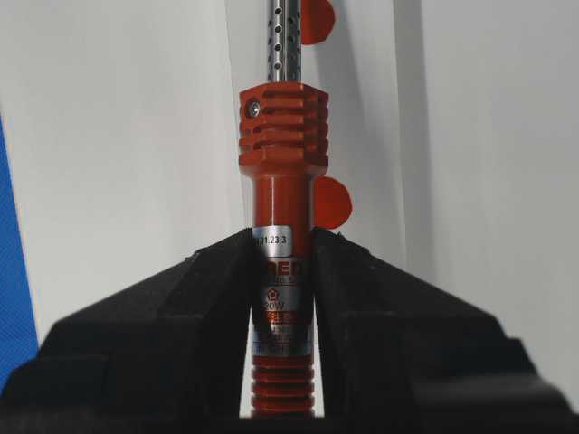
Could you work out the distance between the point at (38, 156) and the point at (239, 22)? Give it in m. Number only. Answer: 0.090
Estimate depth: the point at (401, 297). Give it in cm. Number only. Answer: 9.5
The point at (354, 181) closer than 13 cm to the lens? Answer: No.
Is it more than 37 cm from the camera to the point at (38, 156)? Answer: No.
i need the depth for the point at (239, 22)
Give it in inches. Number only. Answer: 7.6
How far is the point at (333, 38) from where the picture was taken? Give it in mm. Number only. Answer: 195
